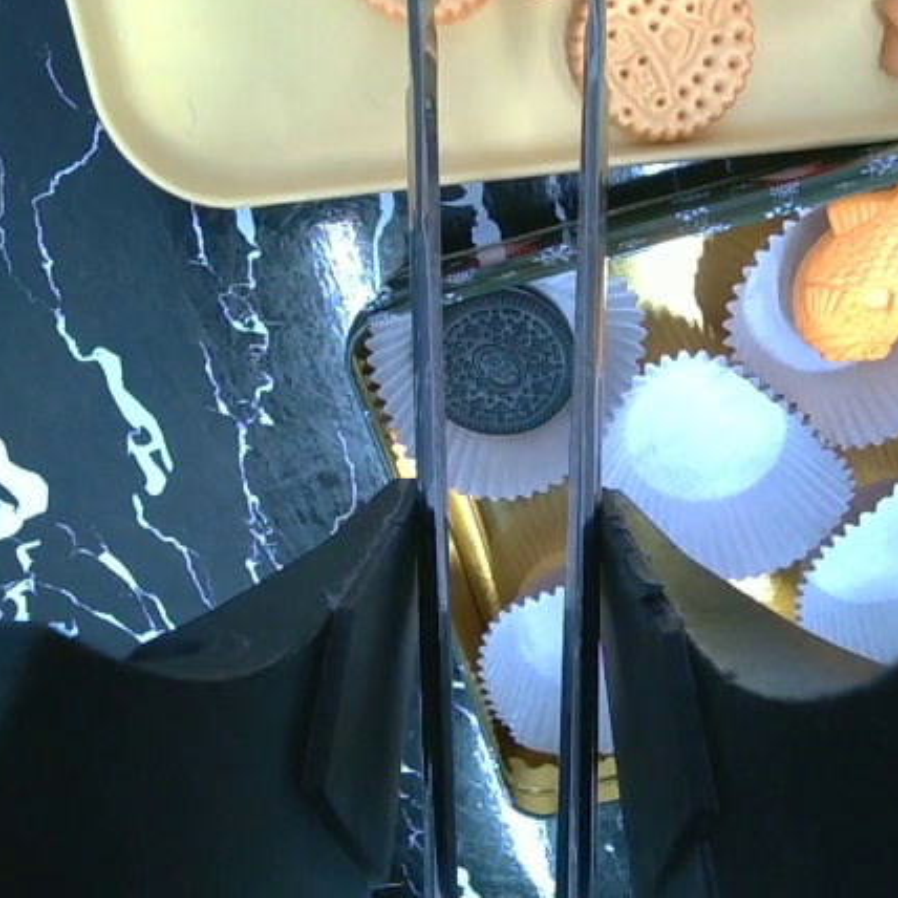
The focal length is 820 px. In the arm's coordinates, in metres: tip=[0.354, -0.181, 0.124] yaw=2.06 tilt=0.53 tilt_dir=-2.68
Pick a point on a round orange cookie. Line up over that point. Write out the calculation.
Round orange cookie: pixel (678, 15)
Spot straight below the gripper: (509, 364)
Error right in the picture: about 0.043 m
Error up in the picture: about 0.094 m
Picture right, in the arm's axes = (cos(yaw), sin(yaw)) = (cos(2.06), sin(2.06)) = (-0.470, 0.883)
Picture up, in the arm's axes = (-sin(yaw), cos(yaw)) = (-0.883, -0.470)
Move = error right * picture right + error up * picture up = 0.043 * (-0.470, 0.883) + 0.094 * (-0.883, -0.470) = (-0.103, -0.006) m
Target = tip + move = (0.354, -0.181) + (-0.103, -0.006) = (0.251, -0.187) m
Length of the move = sqrt((-0.103)^2 + (-0.006)^2) = 0.103 m
Lined up before moving (within 0.02 m)? 0.103 >= 0.02, so no
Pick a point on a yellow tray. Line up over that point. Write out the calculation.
Yellow tray: pixel (246, 80)
Spot straight below the gripper: (509, 364)
Error right in the picture: about -0.074 m
Error up in the picture: about 0.077 m
Picture right, in the arm's axes = (cos(yaw), sin(yaw)) = (cos(2.06), sin(2.06)) = (-0.470, 0.883)
Picture up, in the arm's axes = (-sin(yaw), cos(yaw)) = (-0.883, -0.470)
Move = error right * picture right + error up * picture up = -0.074 * (-0.470, 0.883) + 0.077 * (-0.883, -0.470) = (-0.033, -0.102) m
Target = tip + move = (0.354, -0.181) + (-0.033, -0.102) = (0.321, -0.283) m
Length of the move = sqrt((-0.033)^2 + (-0.102)^2) = 0.107 m
Lined up before moving (within 0.02 m)? 0.107 >= 0.02, so no
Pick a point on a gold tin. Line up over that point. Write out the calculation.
Gold tin: pixel (708, 225)
Spot straight below the gripper: (509, 364)
Error right in the picture: about 0.046 m
Error up in the picture: about 0.044 m
Picture right, in the arm's axes = (cos(yaw), sin(yaw)) = (cos(2.06), sin(2.06)) = (-0.470, 0.883)
Picture up, in the arm's axes = (-sin(yaw), cos(yaw)) = (-0.883, -0.470)
Move = error right * picture right + error up * picture up = 0.046 * (-0.470, 0.883) + 0.044 * (-0.883, -0.470) = (-0.060, 0.020) m
Target = tip + move = (0.354, -0.181) + (-0.060, 0.020) = (0.294, -0.161) m
Length of the move = sqrt((-0.060)^2 + 0.020^2) = 0.063 m
Lined up before moving (within 0.02 m)? 0.063 >= 0.02, so no
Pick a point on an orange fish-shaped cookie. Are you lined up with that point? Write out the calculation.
Orange fish-shaped cookie: pixel (865, 284)
Spot straight below the gripper: (509, 364)
Error right in the picture: about 0.096 m
Error up in the picture: about 0.026 m
Picture right, in the arm's axes = (cos(yaw), sin(yaw)) = (cos(2.06), sin(2.06)) = (-0.470, 0.883)
Picture up, in the arm's axes = (-sin(yaw), cos(yaw)) = (-0.883, -0.470)
Move = error right * picture right + error up * picture up = 0.096 * (-0.470, 0.883) + 0.026 * (-0.883, -0.470) = (-0.068, 0.073) m
Target = tip + move = (0.354, -0.181) + (-0.068, 0.073) = (0.286, -0.108) m
Length of the move = sqrt((-0.068)^2 + 0.073^2) = 0.100 m
Lined up (within 0.02 m)? 0.100 >= 0.02, so no
